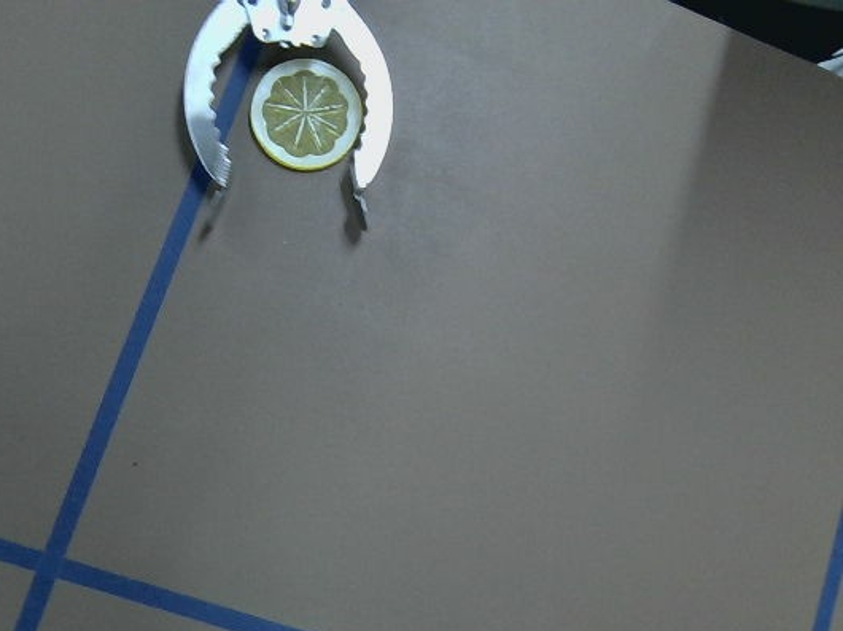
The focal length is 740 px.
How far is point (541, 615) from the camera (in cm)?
38.0
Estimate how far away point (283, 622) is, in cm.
36.1
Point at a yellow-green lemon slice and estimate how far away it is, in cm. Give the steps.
Location: (307, 107)
Opposite edges: (253, 99), (358, 129)
Size in the image = √((358 − 253)² + (129 − 99)²) = 109 px
Physical size ≈ 5.7 cm
Depth = focal length × physical size ÷ size in the image = 740 × 5.7 ÷ 109 = 38.7 cm
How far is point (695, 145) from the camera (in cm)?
41.7
